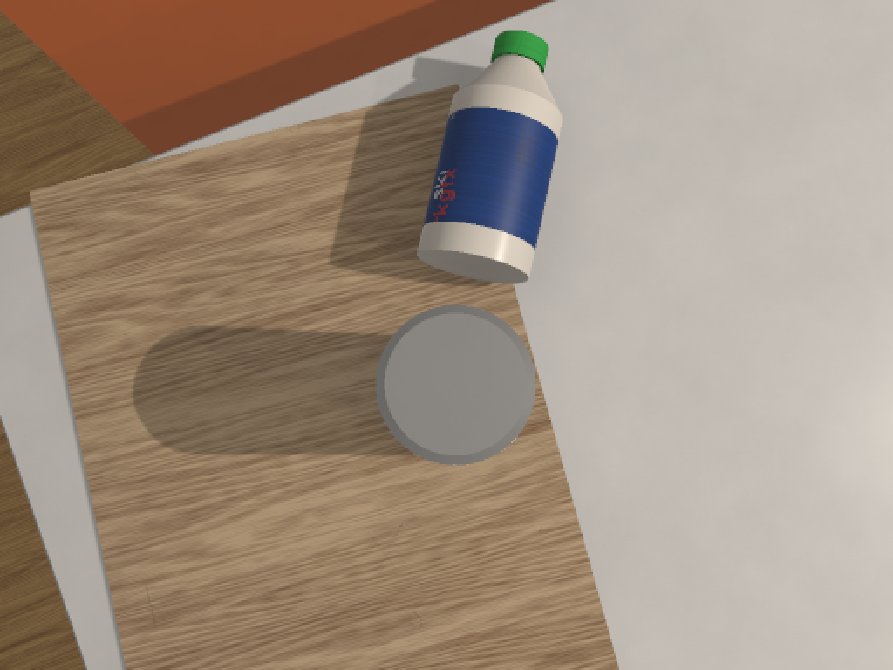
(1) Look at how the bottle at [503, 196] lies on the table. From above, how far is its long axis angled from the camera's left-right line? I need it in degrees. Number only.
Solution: 77
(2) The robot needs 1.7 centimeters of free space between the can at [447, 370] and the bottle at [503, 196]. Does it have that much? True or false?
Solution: true
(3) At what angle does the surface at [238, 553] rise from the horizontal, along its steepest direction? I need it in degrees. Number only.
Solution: 0
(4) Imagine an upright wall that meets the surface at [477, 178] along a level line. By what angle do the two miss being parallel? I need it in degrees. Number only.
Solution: 76
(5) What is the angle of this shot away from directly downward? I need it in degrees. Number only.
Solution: 7
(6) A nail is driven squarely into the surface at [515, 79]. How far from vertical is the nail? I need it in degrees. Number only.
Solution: 34
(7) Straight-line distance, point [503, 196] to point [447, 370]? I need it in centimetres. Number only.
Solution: 11.4
